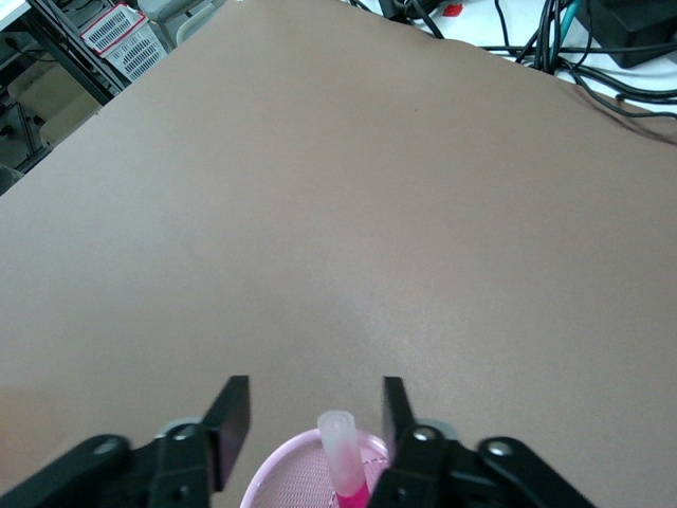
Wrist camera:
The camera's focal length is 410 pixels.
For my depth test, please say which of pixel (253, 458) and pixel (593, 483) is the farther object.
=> pixel (253, 458)
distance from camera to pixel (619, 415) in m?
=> approximately 0.225 meters
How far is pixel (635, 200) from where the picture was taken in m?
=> approximately 0.277 meters
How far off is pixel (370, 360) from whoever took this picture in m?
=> approximately 0.291 meters
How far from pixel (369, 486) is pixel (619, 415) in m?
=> approximately 0.147 meters
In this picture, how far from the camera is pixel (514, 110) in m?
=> approximately 0.351 meters
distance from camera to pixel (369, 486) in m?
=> approximately 0.187 meters
